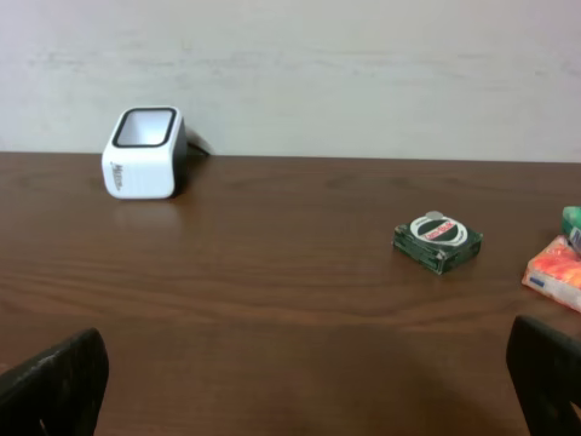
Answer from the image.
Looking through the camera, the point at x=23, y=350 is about 12 inches away.
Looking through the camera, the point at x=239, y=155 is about 25 inches away.
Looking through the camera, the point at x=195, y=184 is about 22 inches away.
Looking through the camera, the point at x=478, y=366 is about 11 inches away.
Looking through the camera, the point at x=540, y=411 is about 3 inches away.
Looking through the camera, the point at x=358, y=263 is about 15 inches away.
